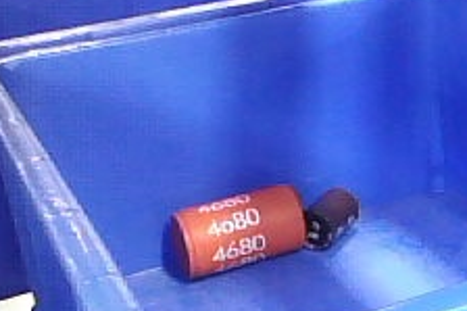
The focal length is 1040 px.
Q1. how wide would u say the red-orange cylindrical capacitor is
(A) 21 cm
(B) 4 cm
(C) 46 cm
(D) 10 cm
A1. B

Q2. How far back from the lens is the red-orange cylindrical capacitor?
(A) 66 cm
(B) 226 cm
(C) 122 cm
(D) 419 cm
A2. A

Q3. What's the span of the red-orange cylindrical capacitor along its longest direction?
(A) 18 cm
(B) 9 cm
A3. B

